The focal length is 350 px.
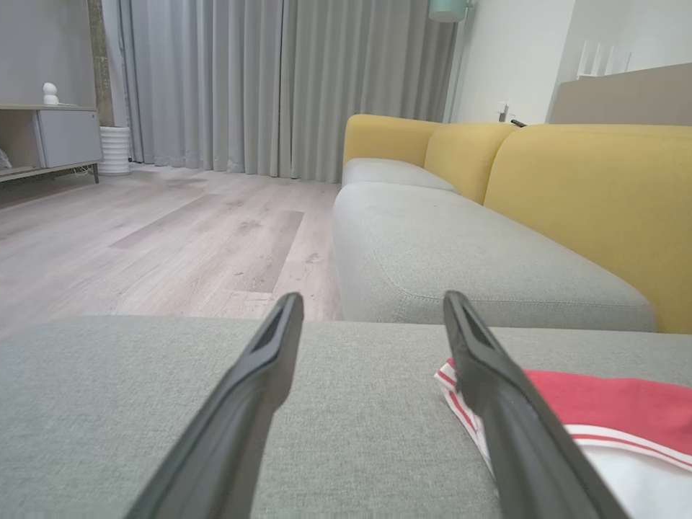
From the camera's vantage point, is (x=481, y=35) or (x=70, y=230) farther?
(x=481, y=35)

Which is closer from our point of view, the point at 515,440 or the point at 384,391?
the point at 515,440

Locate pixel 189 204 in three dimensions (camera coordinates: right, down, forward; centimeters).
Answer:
(-97.3, -34.4, 228.0)

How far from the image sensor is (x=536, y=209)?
45.58 inches

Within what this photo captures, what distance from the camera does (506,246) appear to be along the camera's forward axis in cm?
74.6

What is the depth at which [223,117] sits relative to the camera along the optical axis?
3449 mm

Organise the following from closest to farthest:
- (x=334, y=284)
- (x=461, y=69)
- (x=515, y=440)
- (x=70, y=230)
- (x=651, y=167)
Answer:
(x=515, y=440) < (x=651, y=167) < (x=334, y=284) < (x=70, y=230) < (x=461, y=69)

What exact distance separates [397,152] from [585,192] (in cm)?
195.7

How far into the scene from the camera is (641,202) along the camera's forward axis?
73.8 centimetres

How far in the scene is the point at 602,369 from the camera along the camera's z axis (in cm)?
32.1

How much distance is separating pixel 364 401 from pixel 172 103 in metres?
3.859

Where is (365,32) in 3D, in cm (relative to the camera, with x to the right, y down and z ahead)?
(17.6, -206.1, 324.1)

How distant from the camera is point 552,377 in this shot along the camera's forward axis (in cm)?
25.9

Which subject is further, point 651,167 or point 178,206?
point 178,206

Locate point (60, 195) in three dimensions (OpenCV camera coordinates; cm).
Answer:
(-169.4, -37.9, 217.1)

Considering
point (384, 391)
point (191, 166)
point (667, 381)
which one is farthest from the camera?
point (191, 166)

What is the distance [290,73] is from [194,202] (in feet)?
5.739

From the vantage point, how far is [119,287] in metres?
1.185

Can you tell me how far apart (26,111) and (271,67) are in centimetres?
196.4

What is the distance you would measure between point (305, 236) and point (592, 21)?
168.5 cm

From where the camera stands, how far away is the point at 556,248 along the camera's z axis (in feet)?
2.659

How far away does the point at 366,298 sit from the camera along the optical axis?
2.172 ft

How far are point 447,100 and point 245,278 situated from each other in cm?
297.8
